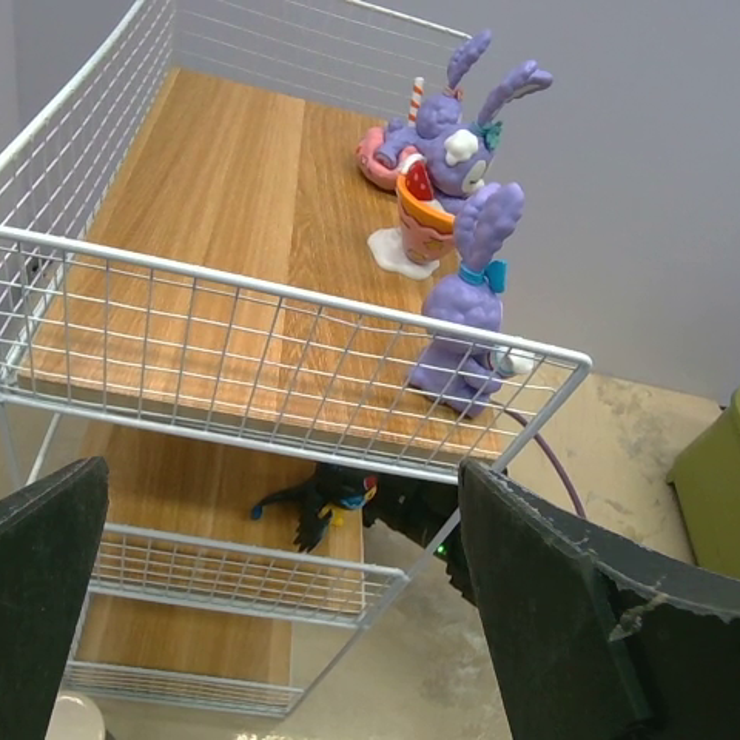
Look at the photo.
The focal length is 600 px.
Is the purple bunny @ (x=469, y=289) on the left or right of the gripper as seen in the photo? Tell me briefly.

Right!

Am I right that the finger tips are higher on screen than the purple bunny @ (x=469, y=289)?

No.

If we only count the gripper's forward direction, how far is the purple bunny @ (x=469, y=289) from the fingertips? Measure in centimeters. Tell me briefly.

About 9.4 cm, forward only.

